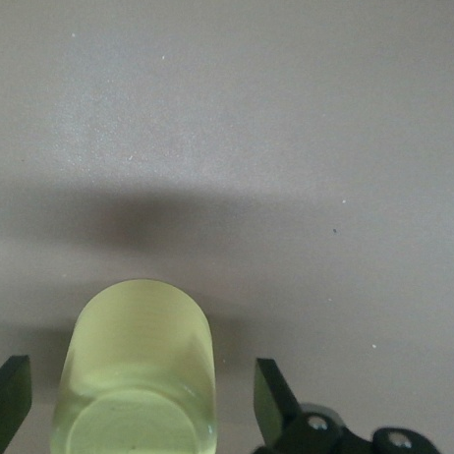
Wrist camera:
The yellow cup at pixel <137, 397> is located 5 centimetres from the end effector's fingertips.
